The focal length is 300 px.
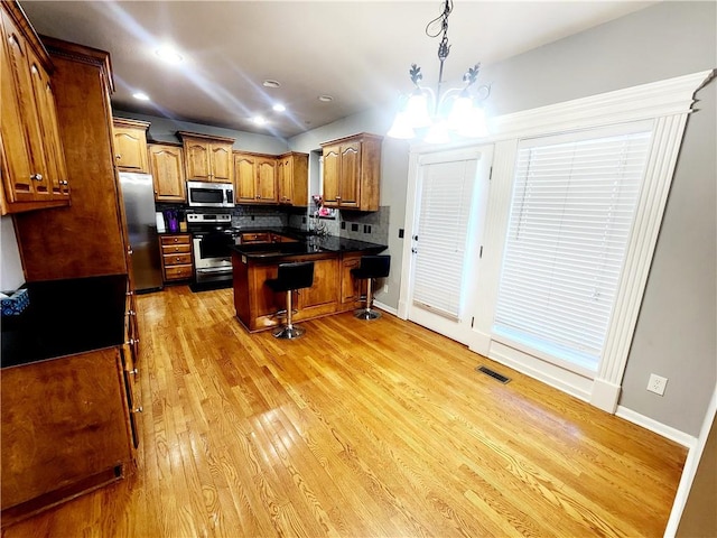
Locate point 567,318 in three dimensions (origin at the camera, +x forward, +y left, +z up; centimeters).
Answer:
(238, -169, -40)

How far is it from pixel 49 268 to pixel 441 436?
2981 mm

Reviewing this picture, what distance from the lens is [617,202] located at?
6.77 ft

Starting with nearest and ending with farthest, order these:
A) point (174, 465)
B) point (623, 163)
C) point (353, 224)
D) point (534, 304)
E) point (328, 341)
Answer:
point (174, 465), point (623, 163), point (534, 304), point (328, 341), point (353, 224)

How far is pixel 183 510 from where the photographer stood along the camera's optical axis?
4.63ft

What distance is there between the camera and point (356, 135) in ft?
12.4

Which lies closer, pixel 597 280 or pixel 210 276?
pixel 597 280

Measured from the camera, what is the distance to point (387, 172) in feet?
12.6

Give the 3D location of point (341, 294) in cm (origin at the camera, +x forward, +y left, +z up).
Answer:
(395, 23, -34)

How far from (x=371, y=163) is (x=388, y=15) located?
6.04 ft

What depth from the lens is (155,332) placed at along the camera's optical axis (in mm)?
3240

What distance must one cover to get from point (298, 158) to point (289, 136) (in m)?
0.88

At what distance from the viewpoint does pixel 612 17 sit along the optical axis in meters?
1.95

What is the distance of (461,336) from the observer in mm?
3191

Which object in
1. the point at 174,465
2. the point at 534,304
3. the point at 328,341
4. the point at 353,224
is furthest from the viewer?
the point at 353,224

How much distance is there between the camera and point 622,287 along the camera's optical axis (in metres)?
2.07

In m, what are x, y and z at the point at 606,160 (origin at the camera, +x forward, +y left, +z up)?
(2.10, -1.77, 0.77)

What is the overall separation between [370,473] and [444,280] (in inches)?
84.4

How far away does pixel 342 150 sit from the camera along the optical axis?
4031 millimetres

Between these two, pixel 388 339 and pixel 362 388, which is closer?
pixel 362 388

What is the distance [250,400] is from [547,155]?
3.02 m

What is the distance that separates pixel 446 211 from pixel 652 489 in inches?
98.9

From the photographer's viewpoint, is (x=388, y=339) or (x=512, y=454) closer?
(x=512, y=454)
